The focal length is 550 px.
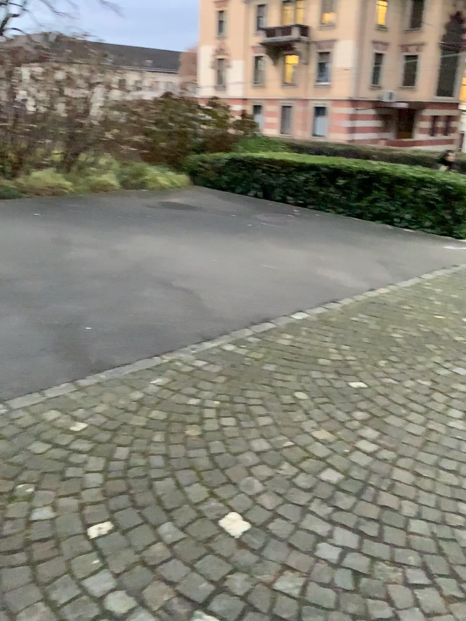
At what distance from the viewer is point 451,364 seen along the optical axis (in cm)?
362

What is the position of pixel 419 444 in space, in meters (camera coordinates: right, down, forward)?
(0.92, 0.66, 2.71)

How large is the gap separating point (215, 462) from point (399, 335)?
208 centimetres

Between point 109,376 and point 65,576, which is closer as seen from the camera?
point 65,576

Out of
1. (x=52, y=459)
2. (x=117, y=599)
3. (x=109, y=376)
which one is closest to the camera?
(x=117, y=599)

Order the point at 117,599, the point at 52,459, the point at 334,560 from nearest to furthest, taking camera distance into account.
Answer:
the point at 117,599, the point at 334,560, the point at 52,459

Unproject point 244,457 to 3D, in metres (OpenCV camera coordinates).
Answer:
(0.05, 0.68, 2.54)

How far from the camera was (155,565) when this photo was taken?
1.92 meters

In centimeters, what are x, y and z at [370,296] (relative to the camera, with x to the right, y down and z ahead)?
(122, -12, 487)

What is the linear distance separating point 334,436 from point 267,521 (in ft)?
2.35

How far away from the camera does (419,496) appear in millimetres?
2340

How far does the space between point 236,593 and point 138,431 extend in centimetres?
105

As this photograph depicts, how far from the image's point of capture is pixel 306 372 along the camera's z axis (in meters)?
3.41

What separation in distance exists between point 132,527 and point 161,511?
0.13m

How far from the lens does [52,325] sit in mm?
3930

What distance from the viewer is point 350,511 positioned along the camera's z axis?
87.7 inches

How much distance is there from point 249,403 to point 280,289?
207cm

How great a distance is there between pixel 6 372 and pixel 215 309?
1.68 meters

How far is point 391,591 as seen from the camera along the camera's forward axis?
1865 mm

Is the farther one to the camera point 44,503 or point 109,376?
point 109,376

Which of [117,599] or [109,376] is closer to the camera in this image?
[117,599]

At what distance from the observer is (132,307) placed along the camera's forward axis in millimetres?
4332

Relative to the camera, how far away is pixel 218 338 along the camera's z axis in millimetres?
3844
